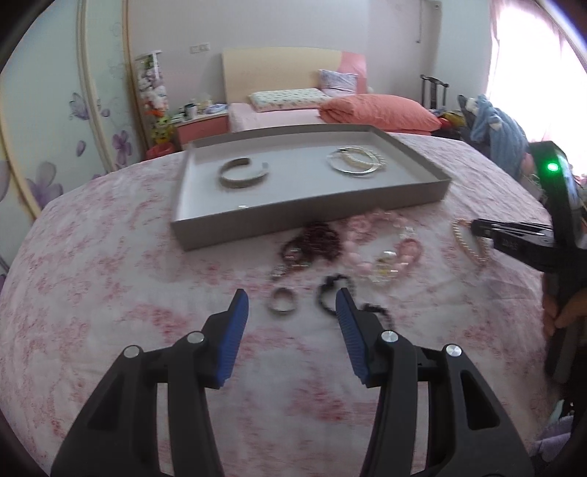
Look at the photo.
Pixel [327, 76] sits 174.4 cm from the camera.
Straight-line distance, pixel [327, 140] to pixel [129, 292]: 36.0 cm.
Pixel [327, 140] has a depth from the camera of 35.9 cm.
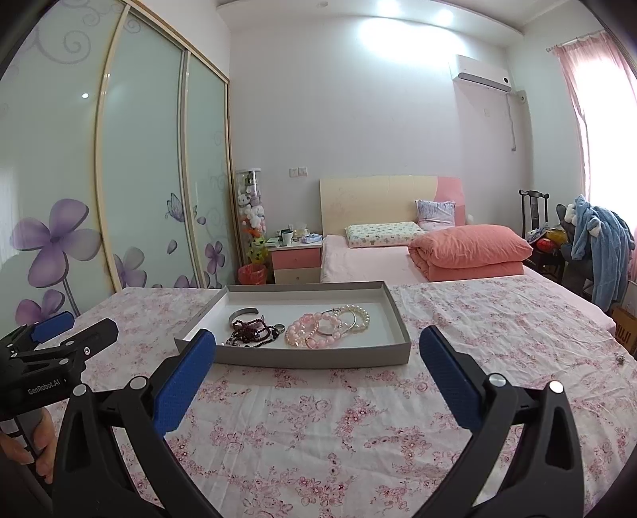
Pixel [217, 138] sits 194.1 cm from the camera.
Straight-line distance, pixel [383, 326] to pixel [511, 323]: 23.0 cm.
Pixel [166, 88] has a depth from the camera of 111.0 cm.
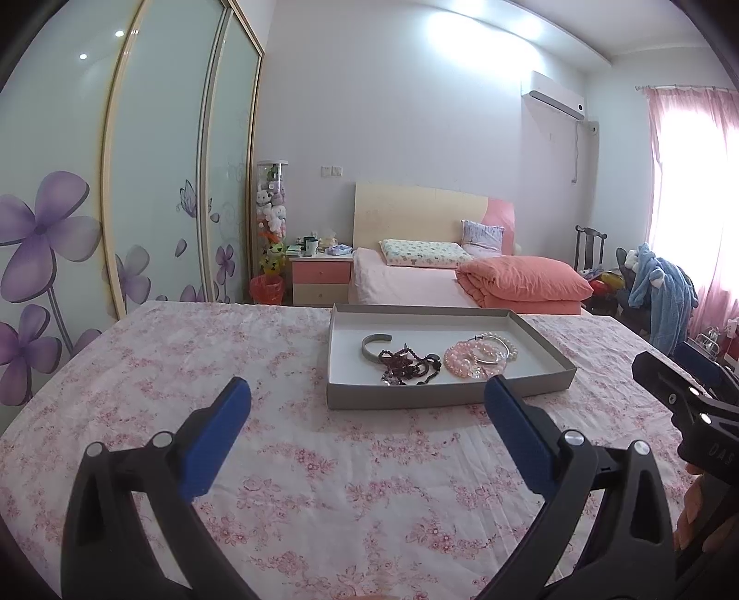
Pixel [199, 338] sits 38.1 cm from the camera.
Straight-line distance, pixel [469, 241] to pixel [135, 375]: 236.9 cm.
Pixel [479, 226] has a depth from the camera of 222.4 cm.
